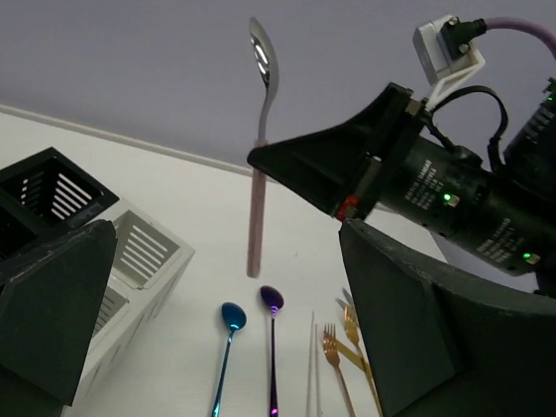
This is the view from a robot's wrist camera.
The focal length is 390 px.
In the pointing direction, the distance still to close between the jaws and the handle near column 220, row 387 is 22 mm.
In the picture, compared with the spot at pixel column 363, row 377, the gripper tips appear higher.
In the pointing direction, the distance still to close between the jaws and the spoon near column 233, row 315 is 120 mm.
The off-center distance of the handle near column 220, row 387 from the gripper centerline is 20 mm to the left.
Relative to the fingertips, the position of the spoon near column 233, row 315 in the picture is lower.
